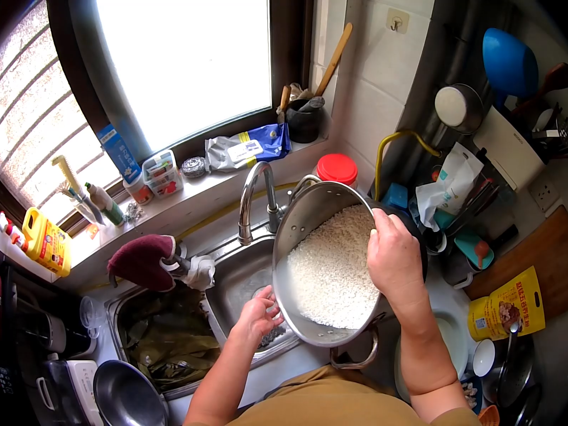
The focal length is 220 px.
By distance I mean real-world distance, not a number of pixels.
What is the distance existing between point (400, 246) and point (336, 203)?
0.965 feet

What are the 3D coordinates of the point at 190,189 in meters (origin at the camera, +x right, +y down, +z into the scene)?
(-0.272, -0.070, 0.592)

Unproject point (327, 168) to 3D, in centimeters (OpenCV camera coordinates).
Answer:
(12.0, -12.2, 58.5)

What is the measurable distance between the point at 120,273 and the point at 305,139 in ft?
2.096

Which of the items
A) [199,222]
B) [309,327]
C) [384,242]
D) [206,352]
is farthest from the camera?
[199,222]

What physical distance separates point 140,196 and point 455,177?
2.783ft

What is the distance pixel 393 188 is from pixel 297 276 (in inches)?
15.78

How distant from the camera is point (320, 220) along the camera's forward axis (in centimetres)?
55.8

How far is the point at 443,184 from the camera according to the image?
1.511ft

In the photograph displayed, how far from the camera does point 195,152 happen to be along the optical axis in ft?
1.957

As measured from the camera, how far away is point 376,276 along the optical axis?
0.242 meters

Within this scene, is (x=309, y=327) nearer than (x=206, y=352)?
Yes

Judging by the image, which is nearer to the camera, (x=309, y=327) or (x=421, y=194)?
(x=309, y=327)

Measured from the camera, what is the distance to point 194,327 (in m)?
0.568

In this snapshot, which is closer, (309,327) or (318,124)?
(309,327)

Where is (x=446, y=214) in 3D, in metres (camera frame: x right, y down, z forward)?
(0.462, 0.001, 0.496)

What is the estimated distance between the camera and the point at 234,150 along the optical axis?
0.615 m

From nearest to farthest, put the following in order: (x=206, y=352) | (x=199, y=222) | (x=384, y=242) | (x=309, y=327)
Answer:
(x=384, y=242) < (x=309, y=327) < (x=206, y=352) < (x=199, y=222)

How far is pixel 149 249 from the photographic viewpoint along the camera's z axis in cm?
39.1

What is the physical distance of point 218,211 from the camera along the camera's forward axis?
67.9cm

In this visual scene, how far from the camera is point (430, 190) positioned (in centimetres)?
49.1

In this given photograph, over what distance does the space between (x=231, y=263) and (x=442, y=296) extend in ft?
2.299

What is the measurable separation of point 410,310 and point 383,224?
0.375 feet
